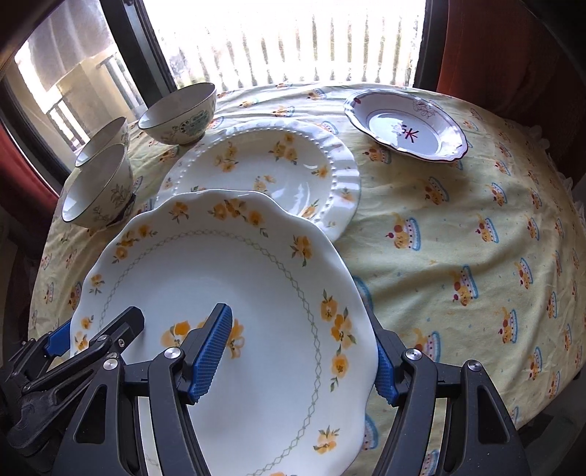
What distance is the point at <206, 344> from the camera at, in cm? The point at <206, 344> sits about 8 cm away.
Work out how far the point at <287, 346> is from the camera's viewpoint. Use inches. I'd say 4 in.
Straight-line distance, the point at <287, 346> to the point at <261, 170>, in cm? About 19 cm, straight-line.
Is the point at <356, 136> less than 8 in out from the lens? no
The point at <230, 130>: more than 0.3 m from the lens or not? no
